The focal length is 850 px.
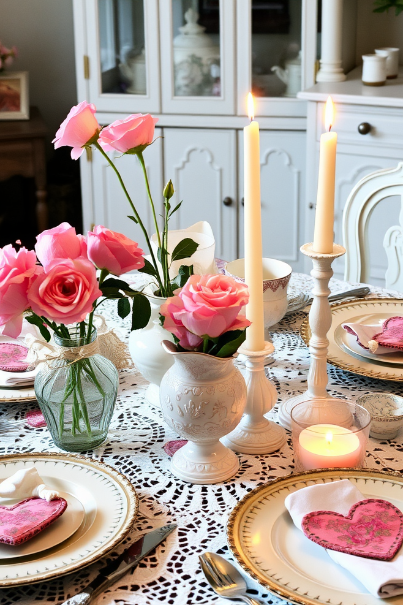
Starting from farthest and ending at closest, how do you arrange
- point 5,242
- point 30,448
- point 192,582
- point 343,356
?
point 5,242
point 343,356
point 30,448
point 192,582

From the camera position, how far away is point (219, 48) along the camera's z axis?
292cm

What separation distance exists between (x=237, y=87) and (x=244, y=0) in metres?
0.29

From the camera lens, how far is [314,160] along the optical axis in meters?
2.83

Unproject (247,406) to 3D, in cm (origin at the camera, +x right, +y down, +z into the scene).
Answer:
(6, 14, 114)

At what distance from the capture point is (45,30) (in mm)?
3469

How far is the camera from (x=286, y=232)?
3071mm

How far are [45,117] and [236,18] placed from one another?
3.58ft

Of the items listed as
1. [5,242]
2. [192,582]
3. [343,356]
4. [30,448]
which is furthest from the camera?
[5,242]

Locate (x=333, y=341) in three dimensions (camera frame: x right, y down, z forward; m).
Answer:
(0.22, 0.07, 1.42)

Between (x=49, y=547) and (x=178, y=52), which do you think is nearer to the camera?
(x=49, y=547)

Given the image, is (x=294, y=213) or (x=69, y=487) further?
(x=294, y=213)

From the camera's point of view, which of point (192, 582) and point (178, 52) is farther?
point (178, 52)

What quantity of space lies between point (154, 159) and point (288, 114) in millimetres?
513

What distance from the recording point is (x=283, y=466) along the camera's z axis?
3.61ft

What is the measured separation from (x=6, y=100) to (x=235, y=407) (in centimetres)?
254

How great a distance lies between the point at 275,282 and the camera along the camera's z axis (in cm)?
132

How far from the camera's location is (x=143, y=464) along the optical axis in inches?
43.7

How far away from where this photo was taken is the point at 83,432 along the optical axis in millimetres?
1128

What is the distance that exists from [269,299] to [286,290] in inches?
1.4

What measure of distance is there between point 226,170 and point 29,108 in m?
0.88

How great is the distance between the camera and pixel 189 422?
1.02 meters

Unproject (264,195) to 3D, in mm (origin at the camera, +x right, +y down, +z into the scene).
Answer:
(229, -387, 3050)
